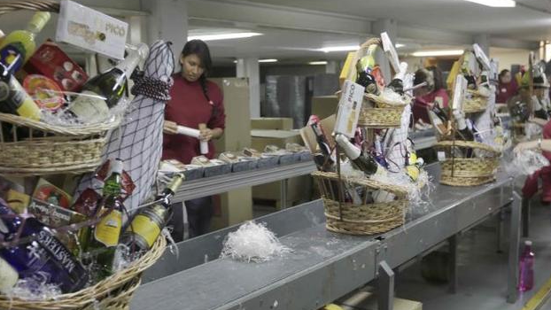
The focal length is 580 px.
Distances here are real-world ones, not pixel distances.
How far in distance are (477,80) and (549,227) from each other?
287 cm

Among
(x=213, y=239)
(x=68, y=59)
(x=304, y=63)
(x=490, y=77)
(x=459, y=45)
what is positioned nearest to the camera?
(x=68, y=59)

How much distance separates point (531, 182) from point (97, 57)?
3.19 m

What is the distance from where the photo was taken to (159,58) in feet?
4.03

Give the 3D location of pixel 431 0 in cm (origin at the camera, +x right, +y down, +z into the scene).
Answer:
(180, -179, 692)

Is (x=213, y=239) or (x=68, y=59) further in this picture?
(x=213, y=239)

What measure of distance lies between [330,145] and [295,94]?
8351mm

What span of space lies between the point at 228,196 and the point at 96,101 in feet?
13.3

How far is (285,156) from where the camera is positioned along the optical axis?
12.4 feet

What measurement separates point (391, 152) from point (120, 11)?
382 centimetres

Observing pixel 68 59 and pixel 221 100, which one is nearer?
pixel 68 59

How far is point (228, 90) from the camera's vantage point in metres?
5.04

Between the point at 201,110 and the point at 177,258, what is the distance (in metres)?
1.65

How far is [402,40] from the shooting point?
9.88 m

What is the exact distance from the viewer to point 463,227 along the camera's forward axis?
2628mm

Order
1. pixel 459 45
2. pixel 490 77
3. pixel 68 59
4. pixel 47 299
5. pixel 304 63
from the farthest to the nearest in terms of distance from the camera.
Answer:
pixel 304 63 > pixel 459 45 > pixel 490 77 > pixel 68 59 > pixel 47 299

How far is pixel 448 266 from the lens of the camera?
3743 millimetres

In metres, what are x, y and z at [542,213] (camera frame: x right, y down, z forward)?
(2.60, 0.58, 5.81)

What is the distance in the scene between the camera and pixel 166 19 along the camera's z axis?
5386 millimetres

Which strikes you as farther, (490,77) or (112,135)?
(490,77)

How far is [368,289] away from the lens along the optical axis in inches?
92.9

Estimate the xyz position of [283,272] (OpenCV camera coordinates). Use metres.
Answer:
(0.02, 0.32, 1.58)

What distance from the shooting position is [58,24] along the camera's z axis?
3.26ft
